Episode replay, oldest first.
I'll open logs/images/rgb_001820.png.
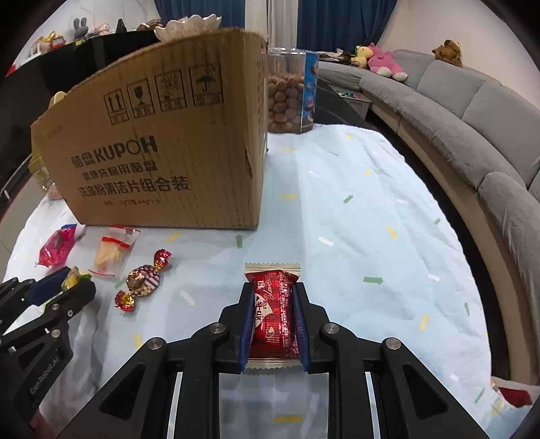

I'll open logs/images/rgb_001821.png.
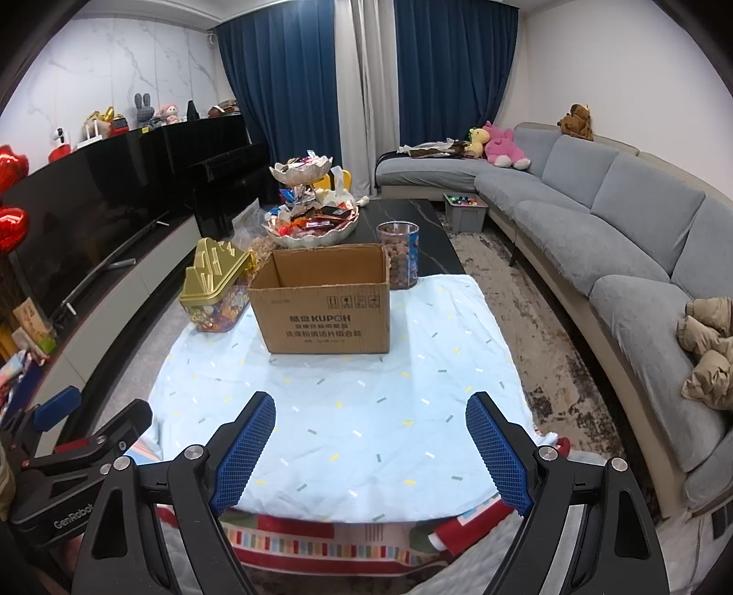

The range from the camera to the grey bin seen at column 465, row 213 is 69 in.
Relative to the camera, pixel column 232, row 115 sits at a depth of 80 in.
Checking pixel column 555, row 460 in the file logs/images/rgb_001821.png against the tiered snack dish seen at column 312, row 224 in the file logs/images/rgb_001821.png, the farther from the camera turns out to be the tiered snack dish seen at column 312, row 224 in the file logs/images/rgb_001821.png.
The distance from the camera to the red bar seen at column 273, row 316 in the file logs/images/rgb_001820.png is 4 in.
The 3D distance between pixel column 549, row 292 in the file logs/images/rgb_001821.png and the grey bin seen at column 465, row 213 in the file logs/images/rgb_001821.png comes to 32 in.
